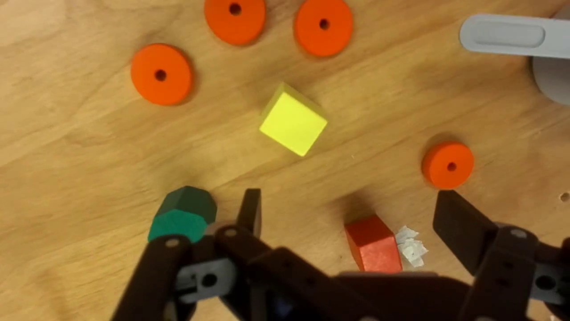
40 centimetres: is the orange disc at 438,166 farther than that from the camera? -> nope
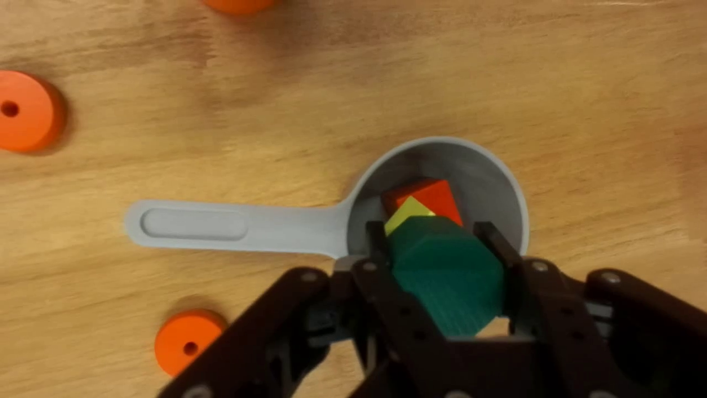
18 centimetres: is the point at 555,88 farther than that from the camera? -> yep
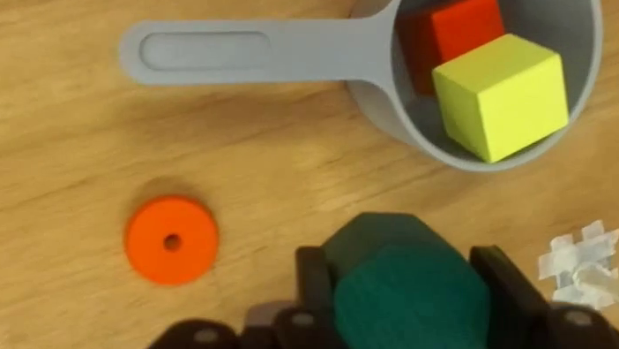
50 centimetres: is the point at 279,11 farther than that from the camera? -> nope
